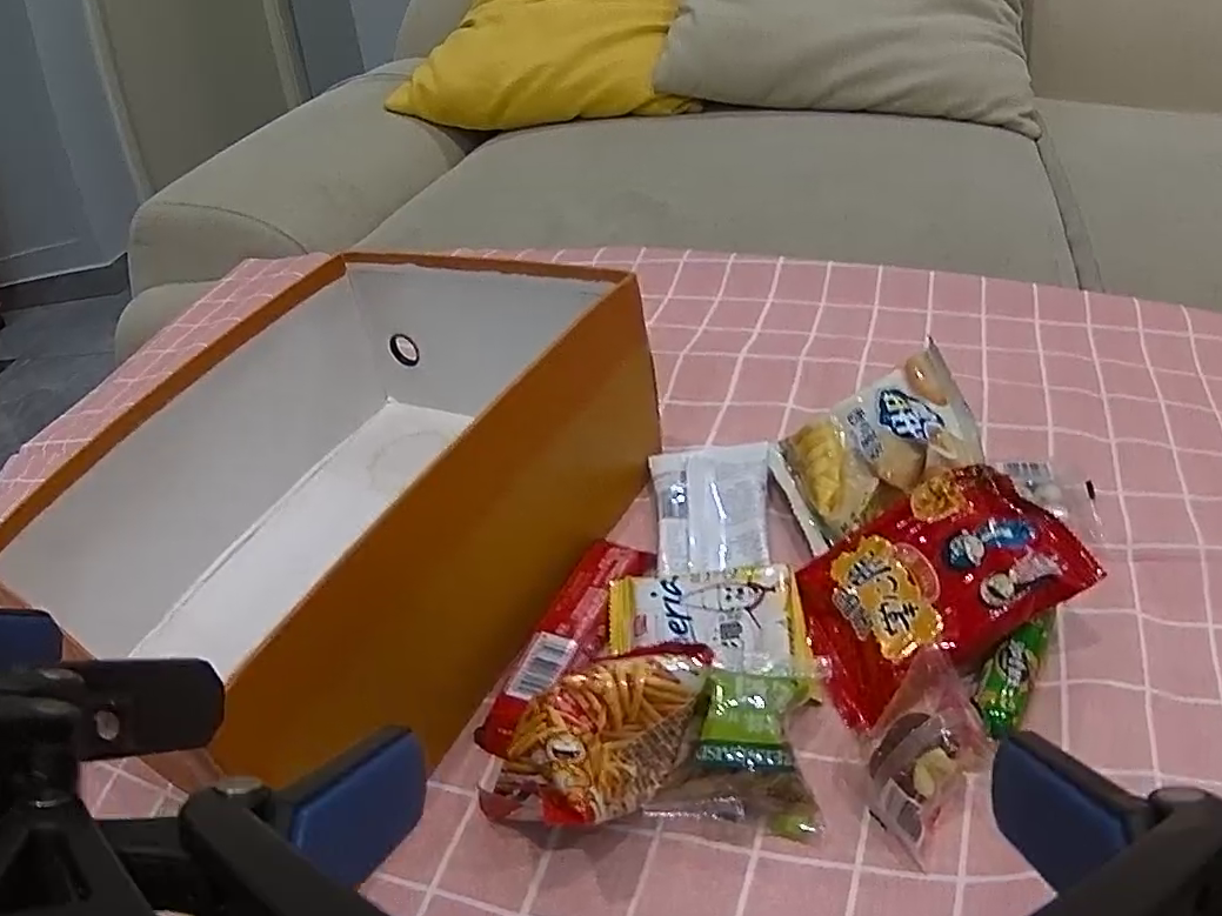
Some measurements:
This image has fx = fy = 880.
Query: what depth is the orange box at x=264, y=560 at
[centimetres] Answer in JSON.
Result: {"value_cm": 45.0}
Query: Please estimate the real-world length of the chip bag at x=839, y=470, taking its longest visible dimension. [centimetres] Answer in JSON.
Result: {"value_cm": 10.0}
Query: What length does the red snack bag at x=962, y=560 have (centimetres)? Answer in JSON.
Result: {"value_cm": 11.5}
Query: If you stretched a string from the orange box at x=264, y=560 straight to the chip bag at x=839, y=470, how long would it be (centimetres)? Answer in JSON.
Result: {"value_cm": 31.7}
